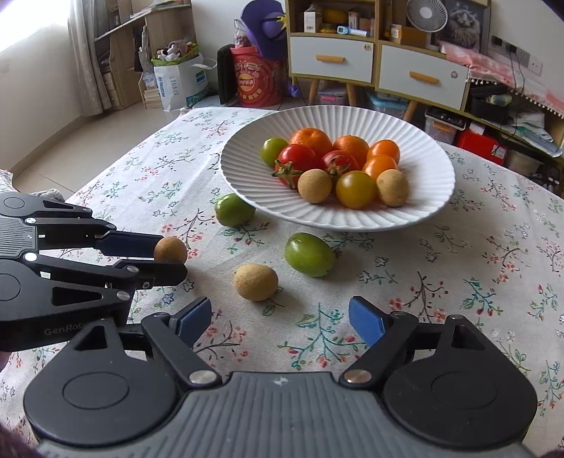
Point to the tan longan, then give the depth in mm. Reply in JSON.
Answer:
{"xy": [256, 282], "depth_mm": 157}

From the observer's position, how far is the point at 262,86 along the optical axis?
1155 millimetres

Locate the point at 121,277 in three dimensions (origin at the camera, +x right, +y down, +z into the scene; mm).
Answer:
(-83, 20, 118)

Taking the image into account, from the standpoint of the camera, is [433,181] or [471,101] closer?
[433,181]

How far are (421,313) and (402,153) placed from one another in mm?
162

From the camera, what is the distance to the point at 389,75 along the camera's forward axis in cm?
82.6

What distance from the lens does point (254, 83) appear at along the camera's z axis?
45.14 inches

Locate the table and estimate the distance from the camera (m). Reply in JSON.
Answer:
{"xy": [458, 282], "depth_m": 0.163}

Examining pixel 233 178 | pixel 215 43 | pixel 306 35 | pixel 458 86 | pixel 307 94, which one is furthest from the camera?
pixel 215 43

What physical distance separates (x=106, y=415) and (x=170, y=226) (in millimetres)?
204

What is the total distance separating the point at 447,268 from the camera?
173mm

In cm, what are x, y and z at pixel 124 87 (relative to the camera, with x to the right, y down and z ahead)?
(-121.7, -119.0, 153.8)

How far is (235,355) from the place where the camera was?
14.5cm

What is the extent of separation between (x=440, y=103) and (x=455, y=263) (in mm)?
982

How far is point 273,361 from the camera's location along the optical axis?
5.56 inches

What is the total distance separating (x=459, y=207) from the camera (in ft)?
0.716

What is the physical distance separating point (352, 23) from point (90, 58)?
1.854 meters

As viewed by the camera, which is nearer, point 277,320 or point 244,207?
point 277,320

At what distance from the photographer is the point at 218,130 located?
354mm
